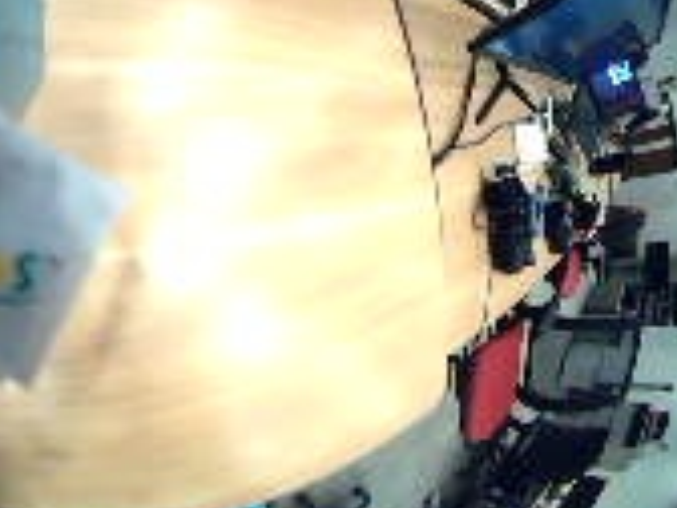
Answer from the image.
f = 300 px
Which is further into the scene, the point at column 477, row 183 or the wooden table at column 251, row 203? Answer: Of the point at column 477, row 183 and the wooden table at column 251, row 203, the one farther from the camera is the point at column 477, row 183.
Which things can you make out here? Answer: Wooden desks, chairs, a monitor, cables, dark equipment and a whitish object with a coloured mark
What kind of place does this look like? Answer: It looks like an office or lab workspace with desks and chairs.
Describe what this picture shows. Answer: A blurry, tilted view across a bright, light wood tabletop, with a pale object at the left edge and a monitor, dark equipment and red and black chairs on the right.
